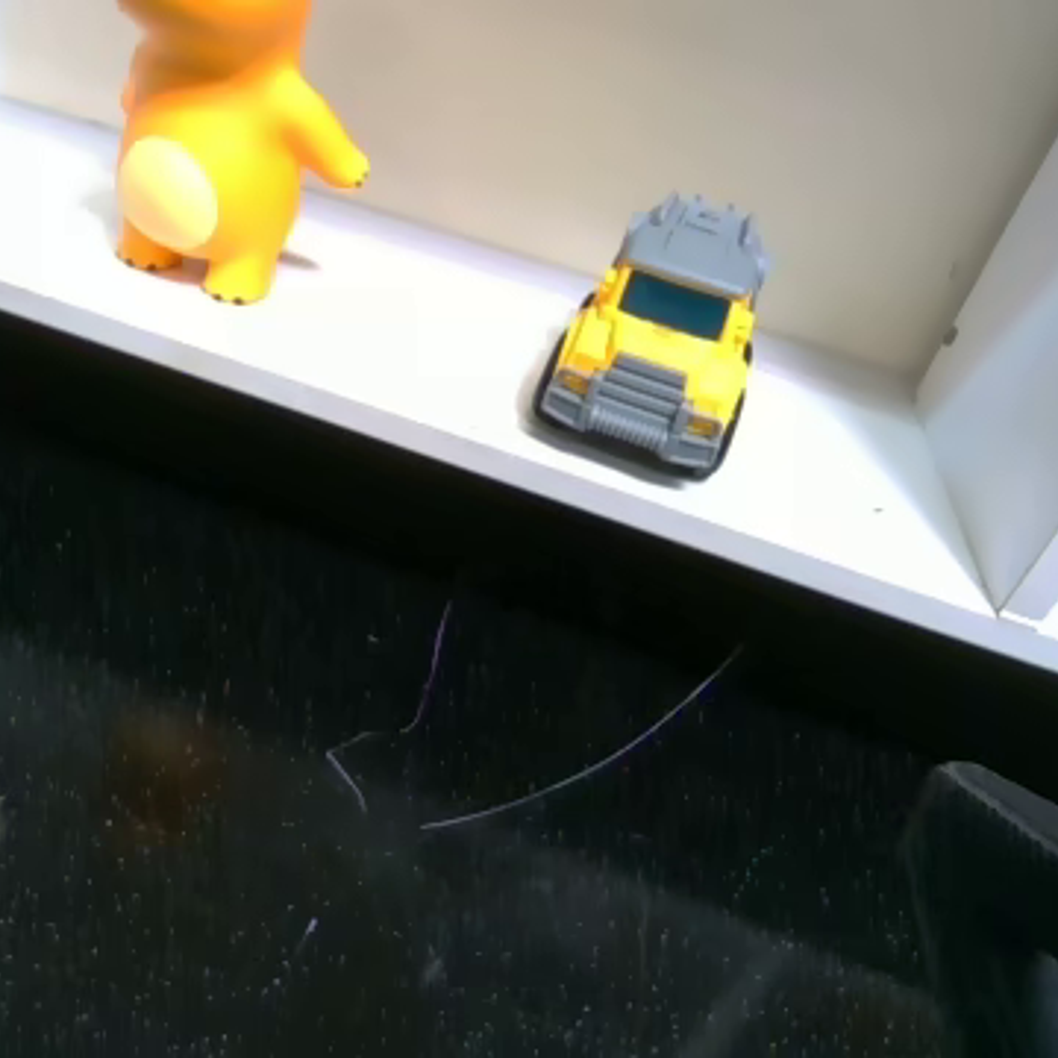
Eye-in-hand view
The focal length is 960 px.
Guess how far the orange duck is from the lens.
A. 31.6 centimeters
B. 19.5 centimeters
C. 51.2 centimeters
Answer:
A.
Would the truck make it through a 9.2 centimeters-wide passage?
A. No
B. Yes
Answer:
B.
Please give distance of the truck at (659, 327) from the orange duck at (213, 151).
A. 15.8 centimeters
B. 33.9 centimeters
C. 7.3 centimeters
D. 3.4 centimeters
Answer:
A.
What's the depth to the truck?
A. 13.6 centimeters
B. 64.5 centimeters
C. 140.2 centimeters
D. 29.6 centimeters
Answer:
D.
